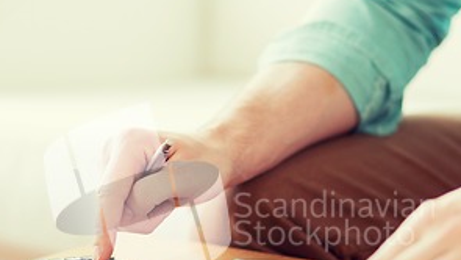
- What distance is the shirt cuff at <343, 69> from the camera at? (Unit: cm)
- 144.0 cm
